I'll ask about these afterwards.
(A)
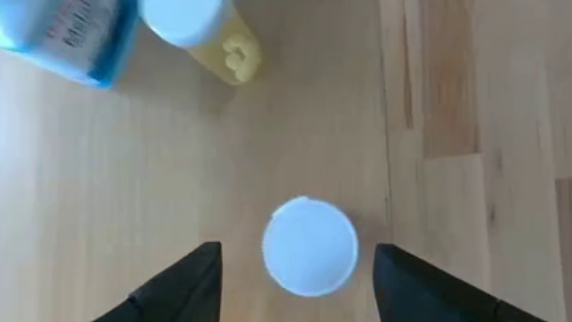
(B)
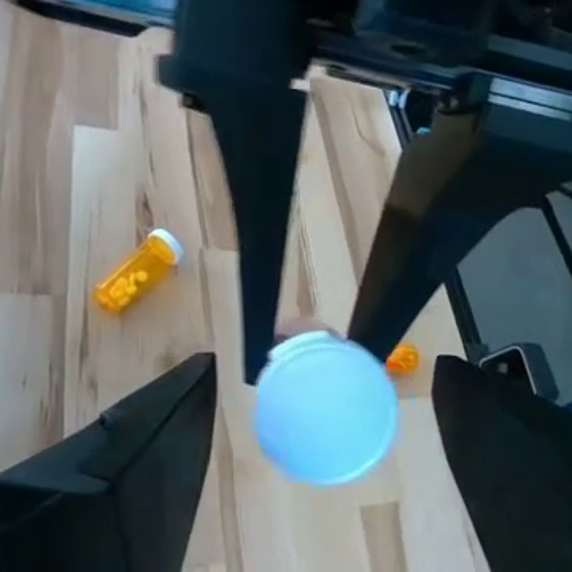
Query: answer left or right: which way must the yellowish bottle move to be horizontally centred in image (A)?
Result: Right
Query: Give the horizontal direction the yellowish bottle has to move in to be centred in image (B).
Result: Right
